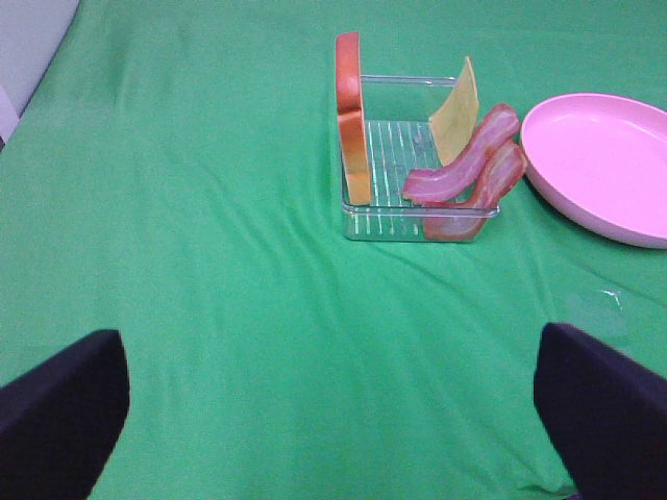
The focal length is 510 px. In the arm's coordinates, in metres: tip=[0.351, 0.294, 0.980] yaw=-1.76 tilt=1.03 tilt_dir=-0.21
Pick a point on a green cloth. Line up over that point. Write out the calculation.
Green cloth: at (309, 364)
Spot straight below the gripper: below the picture
Offset right in the picture ≈ -0.002 m
Offset up in the picture ≈ 0.107 m
Picture right, in the arm's axes = (cos(yaw), sin(yaw)) = (cos(-1.76), sin(-1.76)) = (-0.188, -0.982)
Picture up, in the arm's axes = (-sin(yaw), cos(yaw)) = (0.982, -0.188)
Move = offset right × picture right + offset up × picture up = -0.002 × (-0.188, -0.982) + 0.107 × (0.982, -0.188) = (0.105, -0.018) m
Goal = tip + move = (0.351, 0.294) + (0.105, -0.018) = (0.456, 0.276) m
Length of the move = √(0.105² + (-0.018)²) = 0.107 m
Lined up before the move (within 0.02 m)? 0.107 ≥ 0.02, so no
